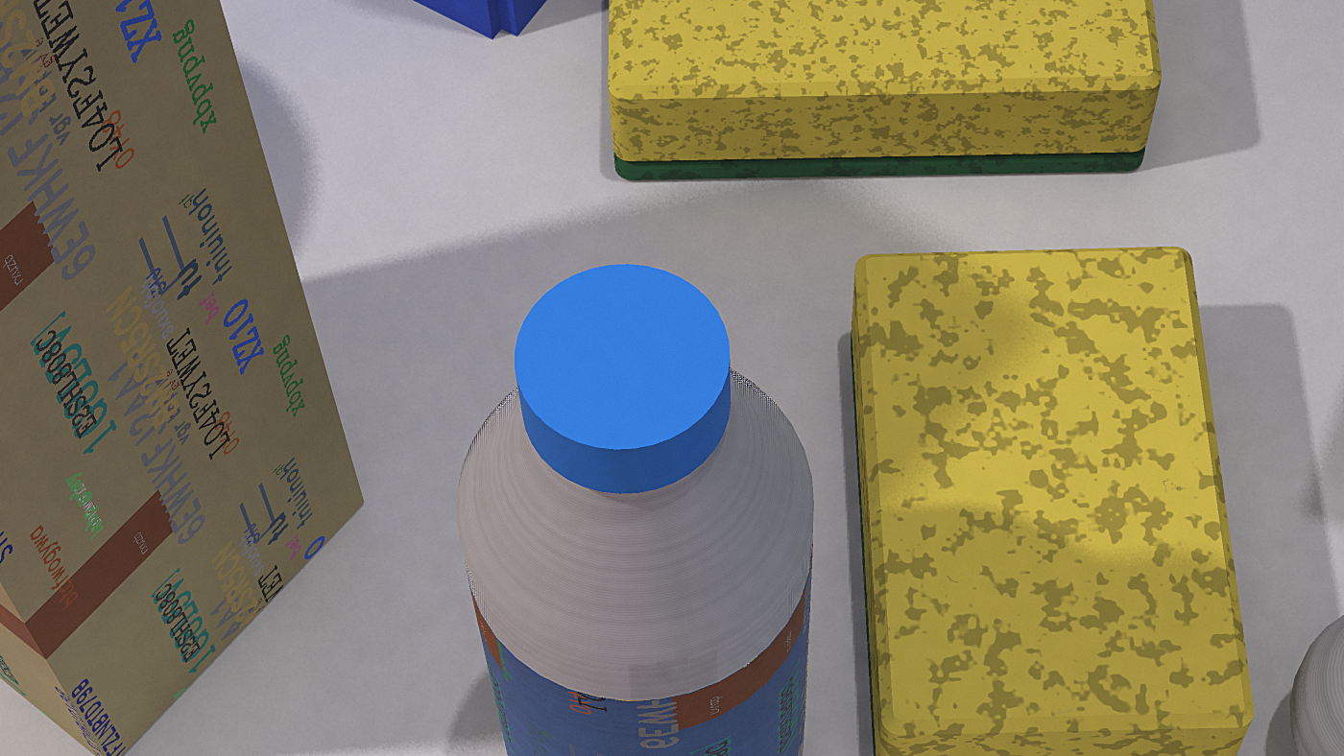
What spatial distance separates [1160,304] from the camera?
483 mm

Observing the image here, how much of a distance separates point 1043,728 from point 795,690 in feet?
0.158

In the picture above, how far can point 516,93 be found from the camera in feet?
1.808

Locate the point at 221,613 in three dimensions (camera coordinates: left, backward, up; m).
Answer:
(0.085, -0.476, -0.044)

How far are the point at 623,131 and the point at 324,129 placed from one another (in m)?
0.070

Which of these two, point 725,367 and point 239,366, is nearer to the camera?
point 725,367

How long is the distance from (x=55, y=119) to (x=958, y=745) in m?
0.195

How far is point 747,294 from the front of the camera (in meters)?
0.524

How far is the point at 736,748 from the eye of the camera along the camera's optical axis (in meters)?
0.416

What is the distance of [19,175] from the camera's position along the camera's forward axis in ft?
1.146

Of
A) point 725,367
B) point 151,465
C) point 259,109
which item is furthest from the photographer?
point 259,109

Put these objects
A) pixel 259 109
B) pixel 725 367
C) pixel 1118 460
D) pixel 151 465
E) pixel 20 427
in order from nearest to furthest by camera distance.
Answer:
pixel 725 367, pixel 20 427, pixel 151 465, pixel 1118 460, pixel 259 109

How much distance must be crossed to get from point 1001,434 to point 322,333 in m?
0.144

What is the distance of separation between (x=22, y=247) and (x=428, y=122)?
0.644 ft

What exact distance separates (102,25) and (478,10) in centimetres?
21.2

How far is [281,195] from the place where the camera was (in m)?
0.539

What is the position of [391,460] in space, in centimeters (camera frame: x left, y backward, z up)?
(5.6, -50.6, -1.6)

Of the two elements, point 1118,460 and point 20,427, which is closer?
point 20,427

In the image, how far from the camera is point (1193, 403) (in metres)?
0.472

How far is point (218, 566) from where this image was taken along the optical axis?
0.464 m

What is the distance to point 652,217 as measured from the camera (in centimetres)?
53.4

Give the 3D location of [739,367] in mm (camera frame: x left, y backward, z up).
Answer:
(-14, -515, 2)

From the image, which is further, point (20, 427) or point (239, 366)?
point (239, 366)
